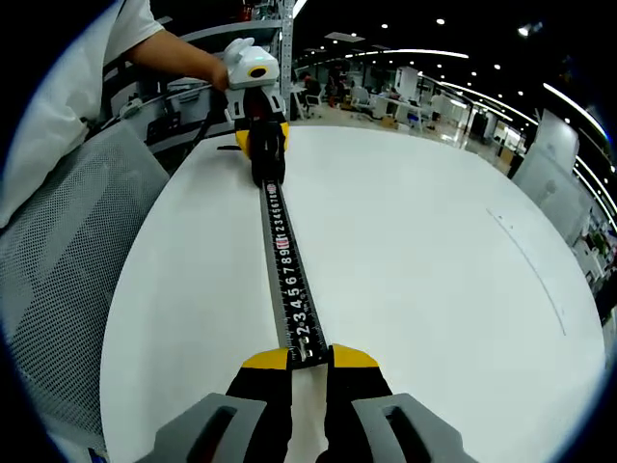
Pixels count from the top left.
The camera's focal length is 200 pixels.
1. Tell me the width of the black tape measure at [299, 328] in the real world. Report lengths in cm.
2.9 centimeters
